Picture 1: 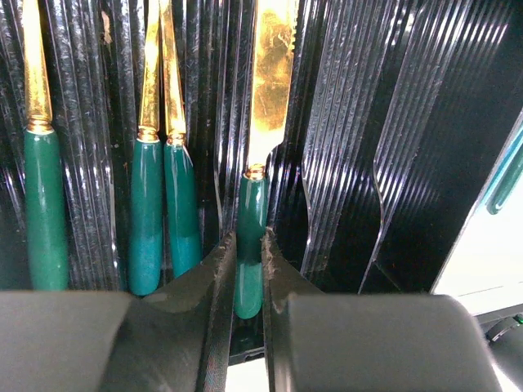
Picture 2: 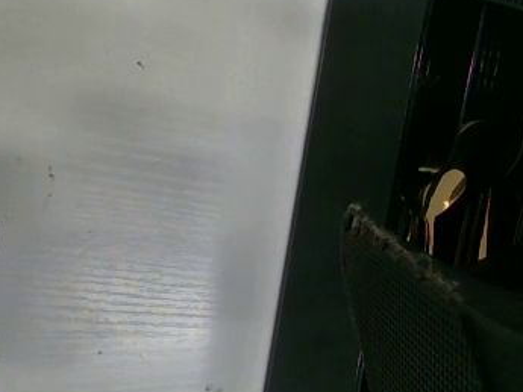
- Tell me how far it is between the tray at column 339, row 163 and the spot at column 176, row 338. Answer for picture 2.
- roughly 0.095 meters
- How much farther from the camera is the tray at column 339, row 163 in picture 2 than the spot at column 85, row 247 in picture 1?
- 0.080 meters
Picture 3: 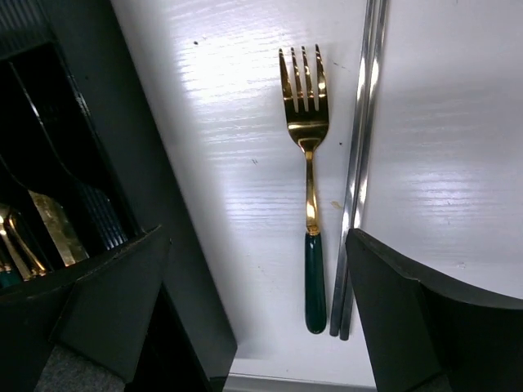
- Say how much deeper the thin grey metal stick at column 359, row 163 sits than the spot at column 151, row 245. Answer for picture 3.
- roughly 0.056 meters
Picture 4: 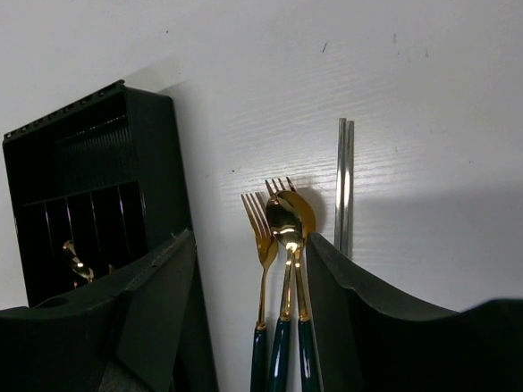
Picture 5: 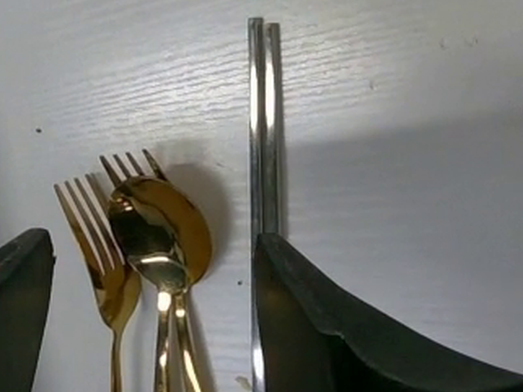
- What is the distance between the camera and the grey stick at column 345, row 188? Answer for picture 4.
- roughly 0.243 meters
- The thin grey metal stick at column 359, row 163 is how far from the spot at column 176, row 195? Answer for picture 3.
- roughly 0.119 meters
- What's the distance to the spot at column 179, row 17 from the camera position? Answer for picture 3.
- roughly 0.173 meters
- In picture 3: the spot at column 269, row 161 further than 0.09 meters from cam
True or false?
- true
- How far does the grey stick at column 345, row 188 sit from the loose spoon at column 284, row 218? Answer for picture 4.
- roughly 0.047 meters
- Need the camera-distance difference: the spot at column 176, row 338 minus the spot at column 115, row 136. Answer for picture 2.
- roughly 0.037 meters
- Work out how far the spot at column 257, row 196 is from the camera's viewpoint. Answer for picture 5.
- roughly 0.217 meters
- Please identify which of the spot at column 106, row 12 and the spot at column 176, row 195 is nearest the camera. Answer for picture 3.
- the spot at column 106, row 12
